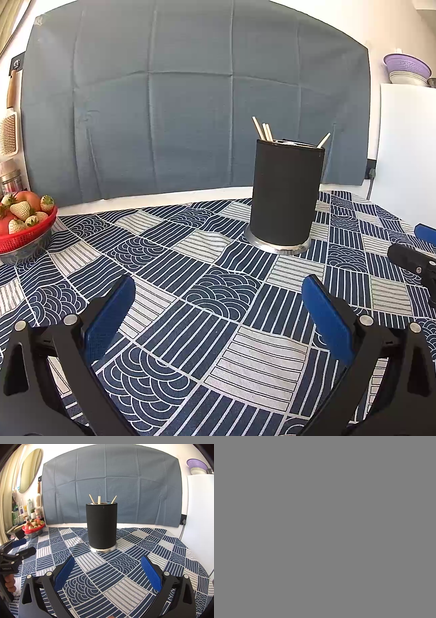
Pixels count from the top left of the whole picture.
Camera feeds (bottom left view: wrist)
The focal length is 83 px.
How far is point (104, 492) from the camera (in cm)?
46.9
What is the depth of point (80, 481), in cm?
44.9
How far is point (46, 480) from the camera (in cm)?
44.6
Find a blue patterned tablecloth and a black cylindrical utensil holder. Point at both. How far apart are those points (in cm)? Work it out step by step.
Blue patterned tablecloth: at (107, 572), depth ≈ 19.9 cm
Black cylindrical utensil holder: at (102, 525), depth ≈ 24.7 cm
Difference in the image plane ≈ 12.7 cm
Depth difference = 24.7 - 19.9 = 4.8 cm
Total distance = sqrt(difference in the image plane^2 + depth difference^2) = sqrt(12.7^2 + 4.8^2) = 13.6 cm
